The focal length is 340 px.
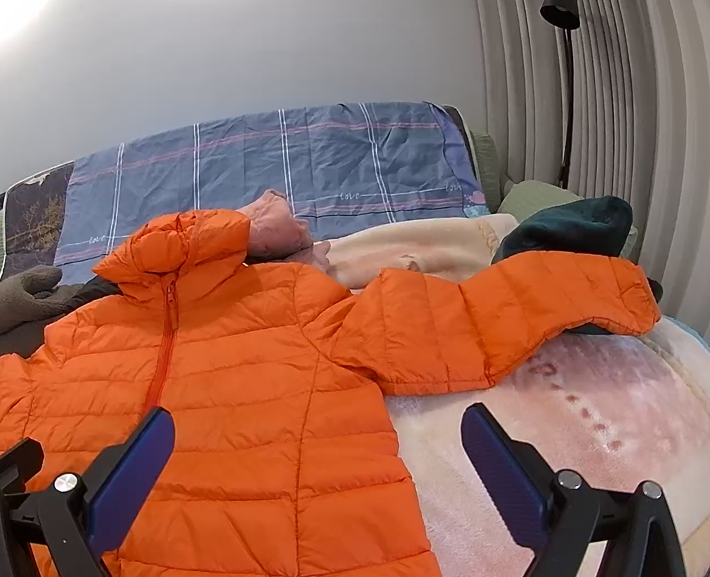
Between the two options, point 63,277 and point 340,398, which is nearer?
point 340,398

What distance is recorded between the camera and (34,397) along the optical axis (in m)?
0.245

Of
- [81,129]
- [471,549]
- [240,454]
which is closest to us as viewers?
[471,549]

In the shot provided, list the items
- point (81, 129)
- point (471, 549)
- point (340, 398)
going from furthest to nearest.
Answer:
point (81, 129) > point (340, 398) > point (471, 549)

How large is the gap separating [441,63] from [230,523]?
1.654 m

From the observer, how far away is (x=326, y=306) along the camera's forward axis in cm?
40.2

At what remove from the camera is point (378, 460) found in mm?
218

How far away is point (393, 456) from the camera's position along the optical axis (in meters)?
0.219

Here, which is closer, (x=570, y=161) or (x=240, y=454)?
(x=240, y=454)

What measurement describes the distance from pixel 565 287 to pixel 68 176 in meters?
1.533

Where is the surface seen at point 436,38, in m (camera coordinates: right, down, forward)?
(0.391, -1.118, 1.199)

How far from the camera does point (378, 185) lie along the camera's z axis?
111.0 centimetres

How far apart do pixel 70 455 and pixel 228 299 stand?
27.1 centimetres

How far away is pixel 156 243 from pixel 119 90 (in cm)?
117.3

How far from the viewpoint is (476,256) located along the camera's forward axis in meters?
0.722

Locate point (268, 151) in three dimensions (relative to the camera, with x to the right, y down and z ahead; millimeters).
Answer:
(-285, -470, 1072)

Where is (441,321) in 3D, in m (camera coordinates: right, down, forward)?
(0.090, 0.034, 0.346)

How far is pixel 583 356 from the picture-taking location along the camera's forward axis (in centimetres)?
32.0

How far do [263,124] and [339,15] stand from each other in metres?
0.615

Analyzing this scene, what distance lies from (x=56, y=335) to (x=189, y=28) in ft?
4.250

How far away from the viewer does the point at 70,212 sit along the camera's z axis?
914 millimetres

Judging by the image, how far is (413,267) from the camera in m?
0.679

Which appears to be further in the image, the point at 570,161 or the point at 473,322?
the point at 570,161
